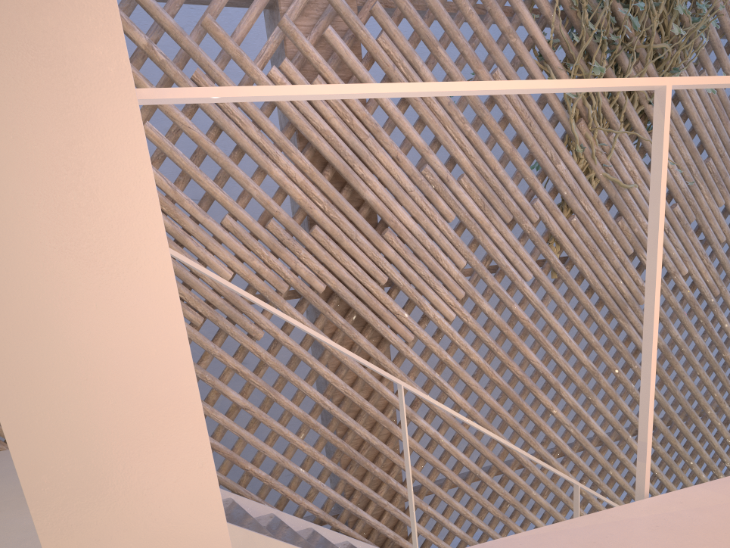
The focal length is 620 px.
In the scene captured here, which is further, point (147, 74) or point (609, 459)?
point (147, 74)

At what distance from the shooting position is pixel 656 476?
2.80m

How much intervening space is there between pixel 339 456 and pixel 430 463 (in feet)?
1.17

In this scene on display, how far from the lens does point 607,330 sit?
8.61 feet

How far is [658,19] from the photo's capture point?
2.66 metres

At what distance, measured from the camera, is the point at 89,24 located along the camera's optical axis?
0.51 m

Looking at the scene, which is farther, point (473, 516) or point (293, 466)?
point (473, 516)

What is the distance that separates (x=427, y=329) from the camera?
3901 millimetres

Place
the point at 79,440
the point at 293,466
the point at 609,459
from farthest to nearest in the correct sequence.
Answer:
1. the point at 609,459
2. the point at 293,466
3. the point at 79,440

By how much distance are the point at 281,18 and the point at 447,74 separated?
529 millimetres

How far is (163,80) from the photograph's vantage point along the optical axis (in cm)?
197

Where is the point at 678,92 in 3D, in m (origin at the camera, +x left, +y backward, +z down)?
(-1.19, -2.80, -0.63)

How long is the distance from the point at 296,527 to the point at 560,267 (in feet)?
4.54

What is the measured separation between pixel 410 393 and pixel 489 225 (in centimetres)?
171

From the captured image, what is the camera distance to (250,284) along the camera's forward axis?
198 centimetres

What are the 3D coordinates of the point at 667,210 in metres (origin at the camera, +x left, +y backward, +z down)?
(-1.21, -2.77, -0.23)

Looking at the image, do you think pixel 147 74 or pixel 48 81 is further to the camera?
pixel 147 74

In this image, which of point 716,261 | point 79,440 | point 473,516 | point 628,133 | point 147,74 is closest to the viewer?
point 79,440

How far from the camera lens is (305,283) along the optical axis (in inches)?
88.5

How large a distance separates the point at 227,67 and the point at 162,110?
5.73 ft

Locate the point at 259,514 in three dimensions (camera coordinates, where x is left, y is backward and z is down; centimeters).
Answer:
(34, -189, 73)

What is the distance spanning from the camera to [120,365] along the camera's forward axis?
19.6 inches

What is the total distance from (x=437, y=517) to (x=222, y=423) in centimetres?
90
